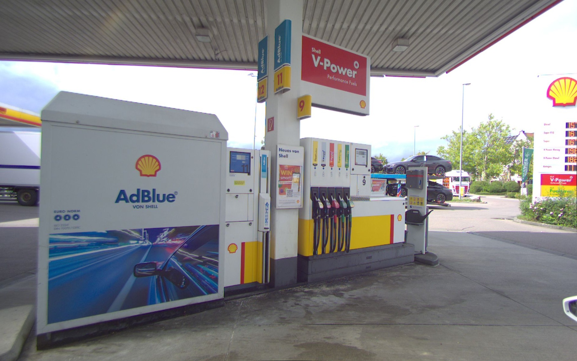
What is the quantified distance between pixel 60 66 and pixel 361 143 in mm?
4036

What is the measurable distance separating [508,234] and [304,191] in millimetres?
8845

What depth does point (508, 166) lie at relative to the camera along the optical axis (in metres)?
64.1

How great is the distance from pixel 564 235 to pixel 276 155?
35.7ft

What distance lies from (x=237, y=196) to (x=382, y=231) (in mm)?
2855

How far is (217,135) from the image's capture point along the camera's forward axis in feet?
11.6

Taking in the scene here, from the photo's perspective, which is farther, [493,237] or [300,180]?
[493,237]

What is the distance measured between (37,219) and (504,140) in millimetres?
76979

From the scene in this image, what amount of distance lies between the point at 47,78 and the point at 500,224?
14.5m

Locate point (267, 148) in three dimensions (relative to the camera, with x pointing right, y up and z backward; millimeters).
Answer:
(-341, 479, -4367)

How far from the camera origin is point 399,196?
565 cm

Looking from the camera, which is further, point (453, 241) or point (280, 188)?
point (453, 241)

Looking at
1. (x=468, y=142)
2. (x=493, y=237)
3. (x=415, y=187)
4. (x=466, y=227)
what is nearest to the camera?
(x=415, y=187)

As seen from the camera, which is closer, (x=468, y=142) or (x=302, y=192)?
(x=302, y=192)

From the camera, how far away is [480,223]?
12058mm

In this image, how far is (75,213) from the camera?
2814 millimetres

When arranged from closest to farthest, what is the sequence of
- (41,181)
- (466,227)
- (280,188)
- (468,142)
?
(41,181)
(280,188)
(466,227)
(468,142)

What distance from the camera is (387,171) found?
20.4m

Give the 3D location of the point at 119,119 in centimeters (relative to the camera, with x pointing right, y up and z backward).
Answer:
(-173, 61, -299)

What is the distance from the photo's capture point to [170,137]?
3.27 metres

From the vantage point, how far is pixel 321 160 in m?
4.57

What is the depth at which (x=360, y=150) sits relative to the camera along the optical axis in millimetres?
5065

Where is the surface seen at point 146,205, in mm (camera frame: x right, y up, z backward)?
(-1535, -227, -3140)
